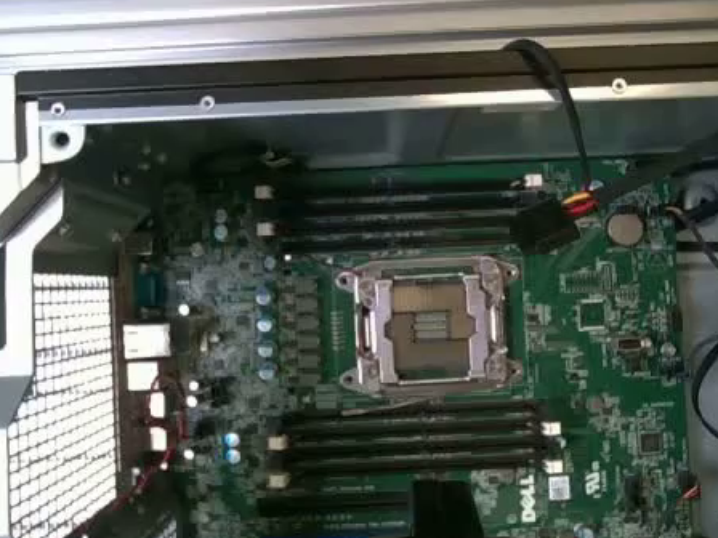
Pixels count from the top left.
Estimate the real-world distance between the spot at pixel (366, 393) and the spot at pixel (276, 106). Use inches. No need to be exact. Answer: Looks like 8 in.
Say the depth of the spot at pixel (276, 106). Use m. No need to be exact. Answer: Around 0.21 m.
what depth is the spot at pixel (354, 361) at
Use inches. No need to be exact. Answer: I'd say 14 in.
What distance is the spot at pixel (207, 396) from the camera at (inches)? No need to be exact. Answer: Maybe 14 in.
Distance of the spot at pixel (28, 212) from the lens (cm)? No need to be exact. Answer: The depth is 23 cm.
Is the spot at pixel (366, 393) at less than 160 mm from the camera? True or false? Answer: False
